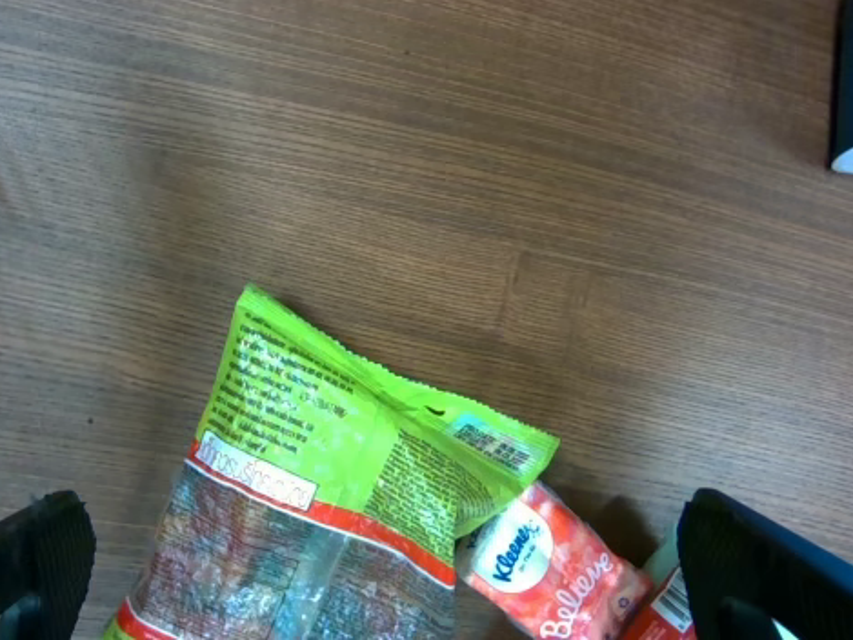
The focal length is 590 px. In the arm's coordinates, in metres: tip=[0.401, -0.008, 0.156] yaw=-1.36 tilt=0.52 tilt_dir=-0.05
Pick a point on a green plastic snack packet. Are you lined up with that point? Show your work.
Green plastic snack packet: at (353, 466)
Where the gripper would land: (334, 417)
Offset right in the image ≈ 0.008 m
Offset up in the image ≈ -0.018 m
Image right, in the arm's axes = (cos(yaw), sin(yaw)) = (cos(-1.36), sin(-1.36)) = (0.209, -0.978)
Image up, in the arm's axes = (-sin(yaw), cos(yaw)) = (0.978, 0.209)
Move = offset right · image right + offset up · image up = 0.008 · (0.209, -0.978) + (-0.018) · (0.978, 0.209) = (-0.016, -0.012) m
Goal = tip + move = (0.401, -0.008) + (-0.016, -0.012) = (0.385, -0.020) m
Distance to move = √((-0.016)² + (-0.012)²) = 0.02000 m
Lined up (within 0.02 m)? 0.02000 ≥ 0.02, so no
